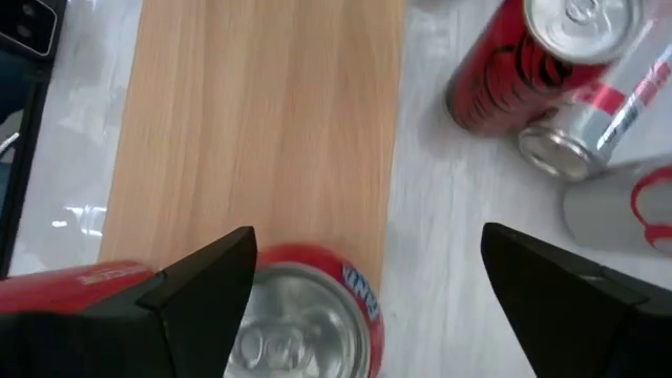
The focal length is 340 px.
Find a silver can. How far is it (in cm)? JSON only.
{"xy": [616, 205], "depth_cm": 20.9}
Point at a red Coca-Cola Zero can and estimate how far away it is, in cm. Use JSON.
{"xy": [549, 43], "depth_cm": 15.9}
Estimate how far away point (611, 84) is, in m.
0.220
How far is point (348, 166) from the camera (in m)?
0.229
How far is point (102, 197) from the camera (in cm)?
27.9
